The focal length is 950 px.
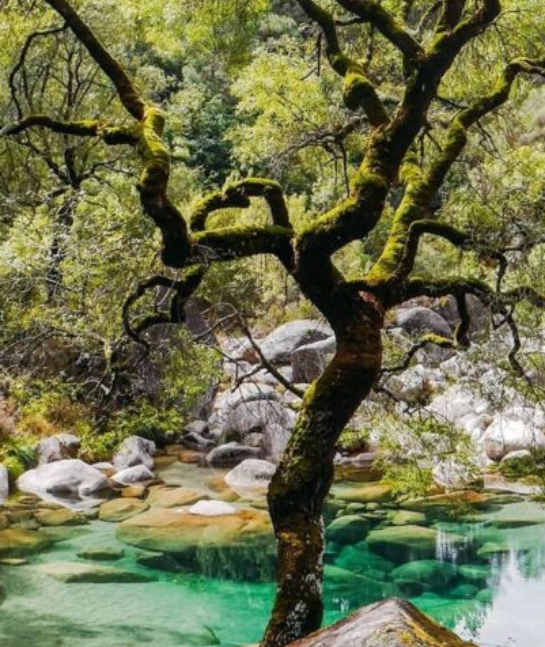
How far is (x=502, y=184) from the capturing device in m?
8.83

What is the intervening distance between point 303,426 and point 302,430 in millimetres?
29

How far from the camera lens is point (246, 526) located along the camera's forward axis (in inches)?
575

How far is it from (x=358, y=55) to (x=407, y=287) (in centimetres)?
428

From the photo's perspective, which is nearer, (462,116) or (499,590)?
(462,116)

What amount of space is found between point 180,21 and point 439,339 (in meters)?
4.82

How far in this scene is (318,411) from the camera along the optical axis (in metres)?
6.52

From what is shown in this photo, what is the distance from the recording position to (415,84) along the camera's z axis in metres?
7.14

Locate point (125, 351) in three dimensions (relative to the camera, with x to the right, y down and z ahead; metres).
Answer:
(-1.32, 0.24, 8.86)

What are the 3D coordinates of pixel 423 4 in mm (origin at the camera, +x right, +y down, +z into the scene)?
(1594, -3377, 9743)

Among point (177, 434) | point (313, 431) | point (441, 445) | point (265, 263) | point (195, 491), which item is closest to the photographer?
point (313, 431)

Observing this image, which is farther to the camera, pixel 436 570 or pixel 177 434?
pixel 177 434

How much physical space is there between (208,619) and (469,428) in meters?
9.65

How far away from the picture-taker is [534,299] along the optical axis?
7.22 m

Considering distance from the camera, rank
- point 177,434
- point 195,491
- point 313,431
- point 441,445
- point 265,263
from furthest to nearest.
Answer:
1. point 177,434
2. point 195,491
3. point 265,263
4. point 441,445
5. point 313,431

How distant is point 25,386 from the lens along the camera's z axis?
8.91 m

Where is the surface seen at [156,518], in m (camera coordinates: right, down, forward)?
(-1.73, 2.96, 15.10)

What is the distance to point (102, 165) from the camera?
7429 mm

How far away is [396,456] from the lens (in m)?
8.09

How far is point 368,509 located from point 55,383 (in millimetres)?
8406

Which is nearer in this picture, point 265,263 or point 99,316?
point 99,316

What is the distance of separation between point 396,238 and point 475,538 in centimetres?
828

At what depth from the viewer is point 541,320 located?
26.1ft
